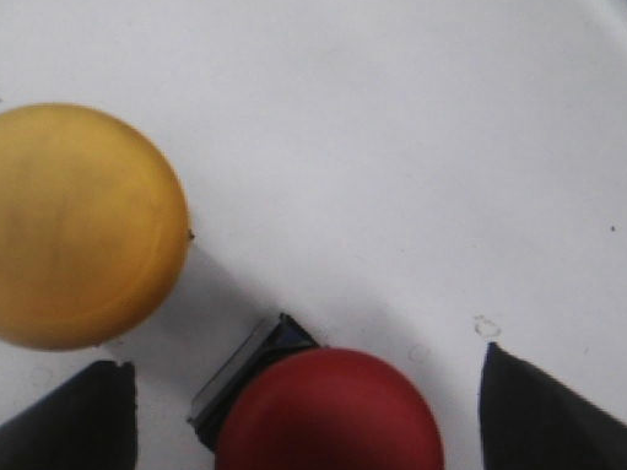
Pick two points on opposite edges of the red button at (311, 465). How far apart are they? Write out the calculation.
Real span ≈ 3.8 cm
Endpoints: (216, 465), (443, 465)
Span in pixels = 443 - 216 = 227 px
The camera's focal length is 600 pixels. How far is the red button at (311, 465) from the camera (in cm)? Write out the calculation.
Distance = focal length × real span / span in pixels = 600 × 3.8 / 227 = 10.0 cm
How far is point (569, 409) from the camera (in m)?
0.090
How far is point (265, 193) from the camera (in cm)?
17.4
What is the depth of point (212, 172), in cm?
17.1
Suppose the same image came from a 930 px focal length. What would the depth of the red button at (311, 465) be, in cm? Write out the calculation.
Distance = focal length × real span / span in pixels = 930 × 3.8 / 227 = 15.6 cm
